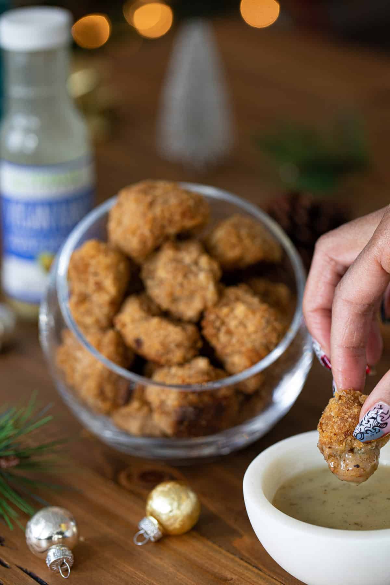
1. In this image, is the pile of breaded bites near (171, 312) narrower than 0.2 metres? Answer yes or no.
yes
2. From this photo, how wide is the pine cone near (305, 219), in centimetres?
4.9
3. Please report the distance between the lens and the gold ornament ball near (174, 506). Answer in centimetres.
58.1
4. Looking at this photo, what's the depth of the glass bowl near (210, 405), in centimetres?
60.4
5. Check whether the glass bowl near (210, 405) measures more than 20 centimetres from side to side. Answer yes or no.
no
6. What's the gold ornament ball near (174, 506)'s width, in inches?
1.1
